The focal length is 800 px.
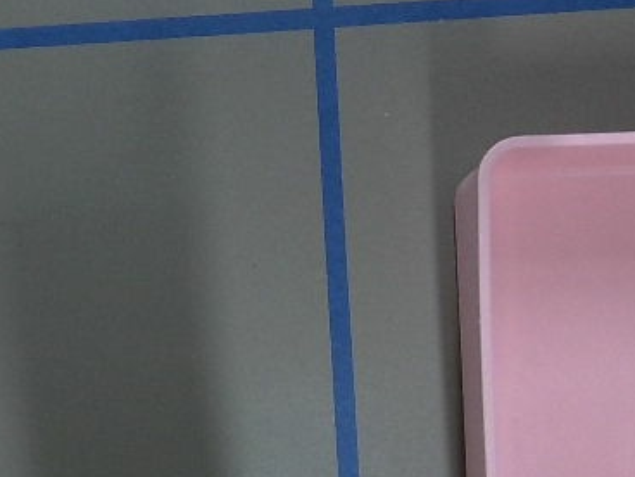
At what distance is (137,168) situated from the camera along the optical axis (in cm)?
38.2

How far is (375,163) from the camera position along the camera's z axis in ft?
1.255

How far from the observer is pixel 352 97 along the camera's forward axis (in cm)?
38.1

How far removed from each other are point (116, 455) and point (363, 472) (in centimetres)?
11.9

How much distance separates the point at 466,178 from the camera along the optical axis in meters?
0.347

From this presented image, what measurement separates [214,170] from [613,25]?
0.663ft

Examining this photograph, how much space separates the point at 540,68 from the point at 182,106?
0.173 metres

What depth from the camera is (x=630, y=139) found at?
278 millimetres

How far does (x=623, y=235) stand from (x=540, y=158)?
86mm

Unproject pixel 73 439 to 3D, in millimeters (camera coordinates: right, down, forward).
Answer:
(-118, 97, 388)

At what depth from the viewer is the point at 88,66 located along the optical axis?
0.380 m

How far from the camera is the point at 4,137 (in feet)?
1.252

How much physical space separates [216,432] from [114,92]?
172 millimetres

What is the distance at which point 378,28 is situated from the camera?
0.380 m

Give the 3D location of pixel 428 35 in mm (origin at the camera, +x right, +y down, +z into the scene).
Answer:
(53, -97, 380)

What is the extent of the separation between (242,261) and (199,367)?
2.16 inches

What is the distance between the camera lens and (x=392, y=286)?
0.385 m

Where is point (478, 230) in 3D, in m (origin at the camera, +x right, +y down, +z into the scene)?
(0.056, -0.003, 0.282)
